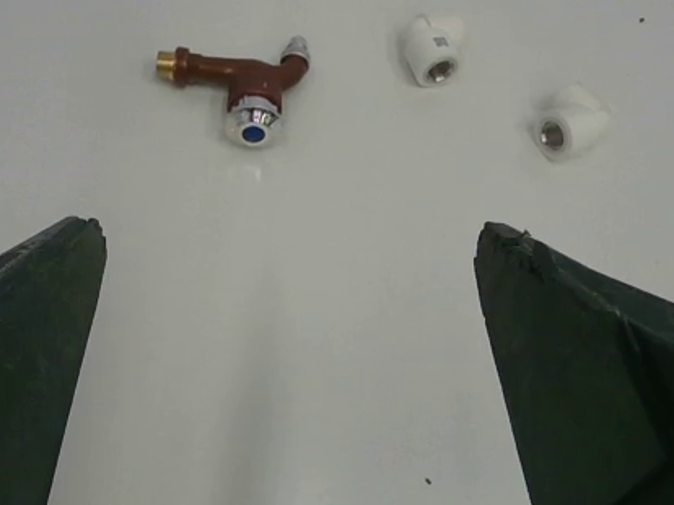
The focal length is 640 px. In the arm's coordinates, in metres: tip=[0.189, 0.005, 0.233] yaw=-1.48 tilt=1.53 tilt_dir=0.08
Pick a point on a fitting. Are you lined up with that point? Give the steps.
Fitting: at (256, 82)
Where the gripper would land if lowered straight down: (225, 454)
Error right in the image: about 0.003 m
Error up in the image: about 0.224 m
Image right, in the arm's axes = (cos(yaw), sin(yaw)) = (cos(-1.48), sin(-1.48)) = (0.091, -0.996)
Image up, in the arm's axes = (-sin(yaw), cos(yaw)) = (0.996, 0.091)
Move = error right * image right + error up * image up = 0.003 * (0.091, -0.996) + 0.224 * (0.996, 0.091) = (0.223, 0.017) m
Target = tip + move = (0.189, 0.005) + (0.223, 0.017) = (0.412, 0.022) m
Distance to move = sqrt(0.223^2 + 0.017^2) = 0.224 m
Lined up (within 0.02 m)? 0.224 >= 0.02, so no
